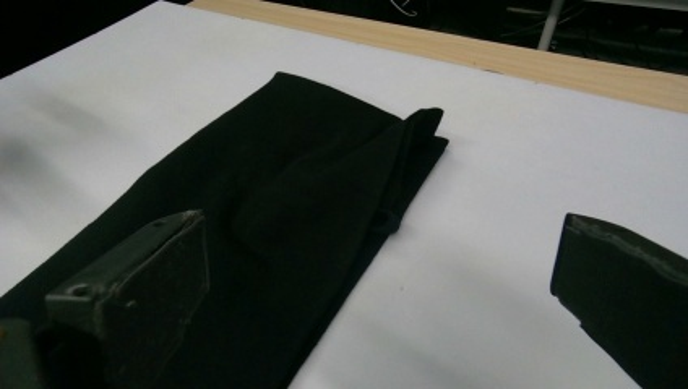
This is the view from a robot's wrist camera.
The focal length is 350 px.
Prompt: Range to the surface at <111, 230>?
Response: I'd estimate 26.4 cm.

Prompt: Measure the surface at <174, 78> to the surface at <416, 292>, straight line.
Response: Estimated: 37.4 cm.

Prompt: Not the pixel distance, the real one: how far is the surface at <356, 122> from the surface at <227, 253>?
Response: Around 13.8 cm, point to point.

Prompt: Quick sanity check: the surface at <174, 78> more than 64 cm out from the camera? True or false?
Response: false

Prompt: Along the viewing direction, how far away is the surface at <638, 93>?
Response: The depth is 32.9 cm.

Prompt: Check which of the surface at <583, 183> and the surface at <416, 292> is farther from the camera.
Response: I'd go with the surface at <583, 183>.

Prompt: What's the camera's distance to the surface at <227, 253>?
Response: Its depth is about 24.0 cm.

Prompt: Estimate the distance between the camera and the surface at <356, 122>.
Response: Looks like 27.9 cm.

